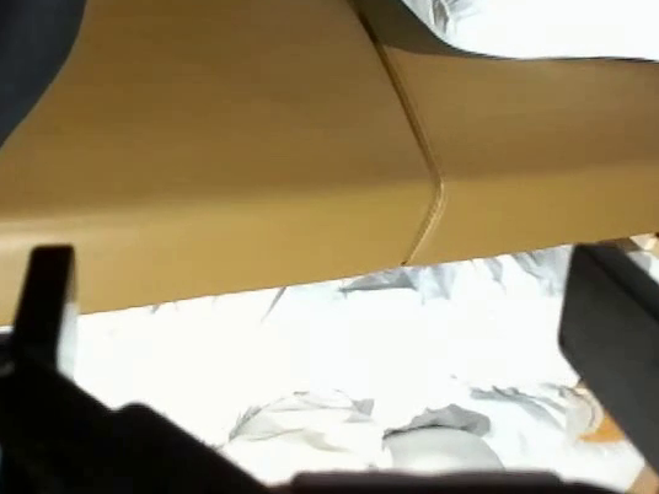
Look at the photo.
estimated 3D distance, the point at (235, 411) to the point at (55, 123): 0.76 m
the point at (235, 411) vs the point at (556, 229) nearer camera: The point at (556, 229)
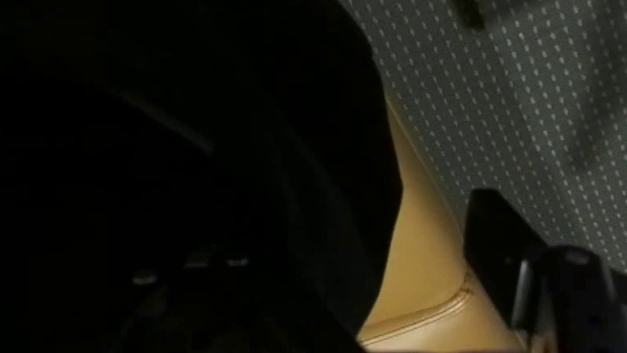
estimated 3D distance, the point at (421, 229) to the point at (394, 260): 0.07 m
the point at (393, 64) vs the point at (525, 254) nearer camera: The point at (525, 254)
